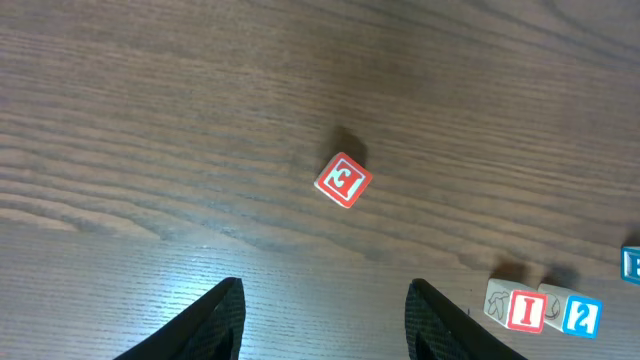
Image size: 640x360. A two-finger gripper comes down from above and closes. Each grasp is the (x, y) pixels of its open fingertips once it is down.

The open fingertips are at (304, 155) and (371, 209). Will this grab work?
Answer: Yes

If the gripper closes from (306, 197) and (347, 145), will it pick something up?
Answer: Yes

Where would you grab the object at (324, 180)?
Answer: [[312, 159], [365, 201]]

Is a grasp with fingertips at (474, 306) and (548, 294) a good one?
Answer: No

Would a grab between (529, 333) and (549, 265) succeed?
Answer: No

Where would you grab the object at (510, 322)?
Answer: [[492, 325], [512, 271]]

